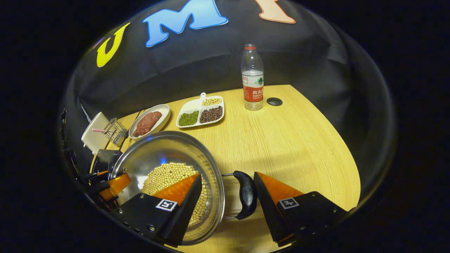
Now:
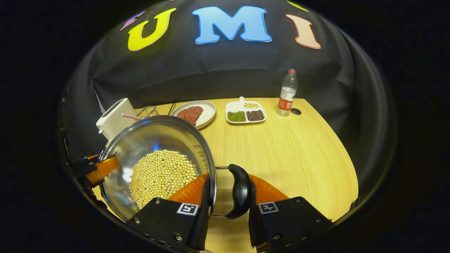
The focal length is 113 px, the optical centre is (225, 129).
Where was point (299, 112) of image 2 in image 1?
[280, 102]
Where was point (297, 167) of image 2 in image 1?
hidden
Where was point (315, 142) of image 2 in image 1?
[301, 147]
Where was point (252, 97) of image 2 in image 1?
[220, 91]
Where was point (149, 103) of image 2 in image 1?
[124, 113]
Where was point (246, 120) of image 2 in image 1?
[197, 122]
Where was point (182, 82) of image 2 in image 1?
[143, 88]
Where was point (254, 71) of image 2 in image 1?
[212, 60]
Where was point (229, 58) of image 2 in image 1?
[180, 52]
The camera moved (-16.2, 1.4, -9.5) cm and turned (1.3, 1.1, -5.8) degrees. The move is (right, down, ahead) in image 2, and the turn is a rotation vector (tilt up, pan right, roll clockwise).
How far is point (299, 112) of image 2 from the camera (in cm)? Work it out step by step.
Same point in image 1: (280, 102)
Lens distortion: too large to triangulate
Depth ~ 44.4 cm
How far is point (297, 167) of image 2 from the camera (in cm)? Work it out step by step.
Same point in image 1: hidden, so can't triangulate
Depth ~ 25.7 cm
